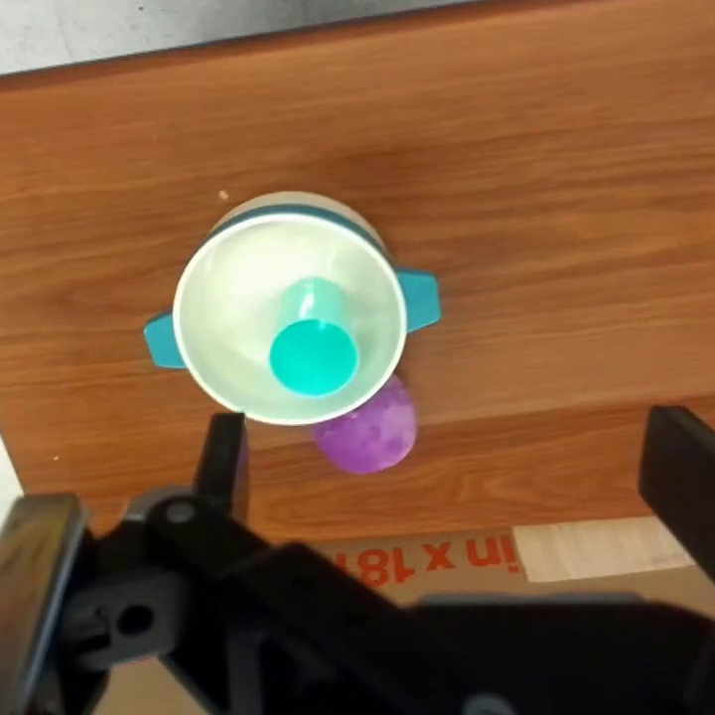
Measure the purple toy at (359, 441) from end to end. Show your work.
Actual size ≈ 6.1 cm
Endpoints: (330, 460), (412, 408)
Apparent size = √((412 − 330)² + (460 − 408)²) = 97 px
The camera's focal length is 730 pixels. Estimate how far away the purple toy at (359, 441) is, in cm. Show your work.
Depth = focal length × actual size / apparent size = 730 × 6.1 / 97 = 45.9 cm
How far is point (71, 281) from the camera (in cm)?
44.6
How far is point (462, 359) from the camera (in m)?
0.462
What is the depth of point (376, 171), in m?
0.408
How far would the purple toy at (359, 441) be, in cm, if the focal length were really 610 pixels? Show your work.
Depth = focal length × actual size / apparent size = 610 × 6.1 / 97 = 38.4 cm
